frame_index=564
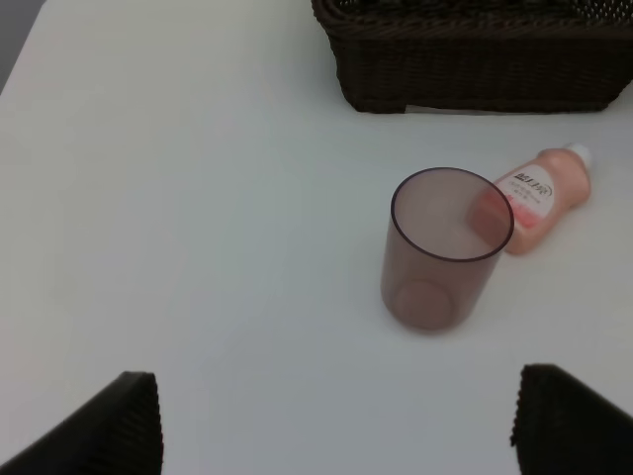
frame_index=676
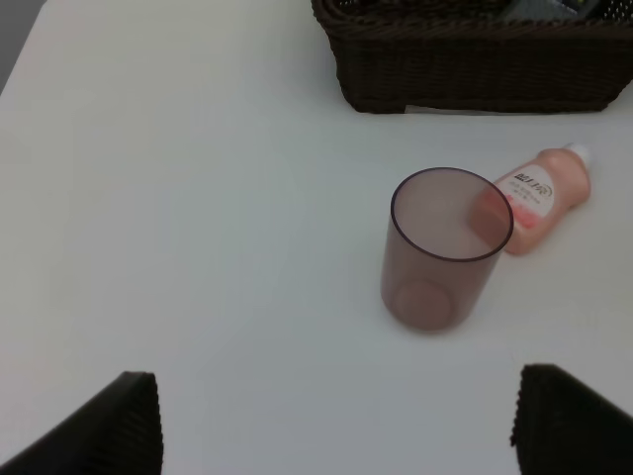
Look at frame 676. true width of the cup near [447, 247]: 6.4 cm
